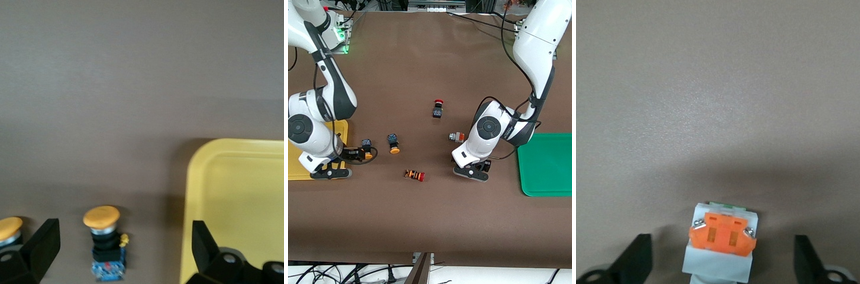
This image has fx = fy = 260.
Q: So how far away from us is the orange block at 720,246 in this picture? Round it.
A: 6 inches.
